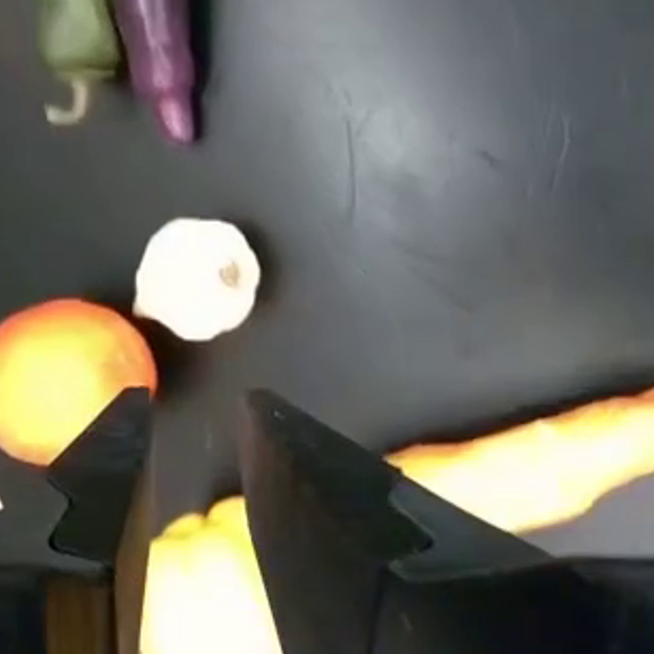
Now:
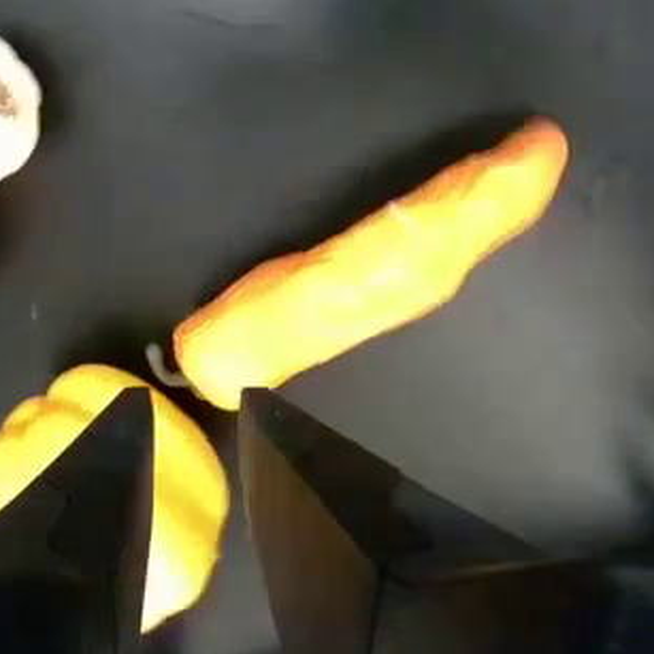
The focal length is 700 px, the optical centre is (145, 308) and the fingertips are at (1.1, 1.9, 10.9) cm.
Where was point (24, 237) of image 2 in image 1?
[218, 380]
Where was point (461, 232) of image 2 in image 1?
[597, 460]
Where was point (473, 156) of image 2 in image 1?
[618, 398]
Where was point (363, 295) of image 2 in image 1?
[501, 492]
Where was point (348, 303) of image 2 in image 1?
[486, 496]
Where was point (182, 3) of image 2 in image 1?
[388, 232]
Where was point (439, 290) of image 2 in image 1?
[569, 507]
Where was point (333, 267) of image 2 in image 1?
[475, 463]
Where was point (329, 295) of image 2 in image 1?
[470, 485]
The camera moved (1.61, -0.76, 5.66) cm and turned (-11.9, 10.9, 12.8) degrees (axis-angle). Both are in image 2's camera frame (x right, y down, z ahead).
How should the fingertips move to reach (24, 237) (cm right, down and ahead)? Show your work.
In image 1: (218, 380)
Lens distortion: small
Without the rotation = (218, 380) rotated by (11.9, -10.9, -12.8) degrees = (83, 232)
Parallax in x = 83 - 24 = 59 px
Pixels from centre = 83 - 145 = -62 px
Depth = (focal length * move right - pixels from centre * move ahead) / parallax = (700 * 1.61 - (-62) * 5.66) / 59 = (1127 - (-350.92)) / 59 = 1477.92 / 59 = 25.0 cm
Right of the camera = (x - centre x) * depth / focal length = (24 - 145) * 25.0 / 700 = -4.3 cm
Down from the camera = (y - centre y) * depth / focal length = (237 - 308) * 25.0 / 700 = -2.5 cm
From the fingertips = (right, down, depth) - fingertips = (-4.3, -2.5, 25.0) - (1.1, 1.9, 10.9) = (-5.4, -4.4, 14.1) cm
If I closed now, would that point be between the fingertips? no
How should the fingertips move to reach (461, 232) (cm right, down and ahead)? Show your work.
In image 1: (597, 460)
Lens distortion: small, but there's too little parallax to triangulate reliably
Depth ~ 17.5 cm
Right of the camera = (x - centre x) * depth / focal length = (461 - 145) * 17.5 / 700 = 7.9 cm
Down from the camera = (y - centre y) * depth / focal length = (232 - 308) * 17.5 / 700 = -1.9 cm
From the fingertips = (right, down, depth) - fingertips = (7.9, -1.9, 17.5) - (1.1, 1.9, 10.9) = (6.8, -3.8, 6.6) cm
If I closed now, would that point be between the fingertips? no
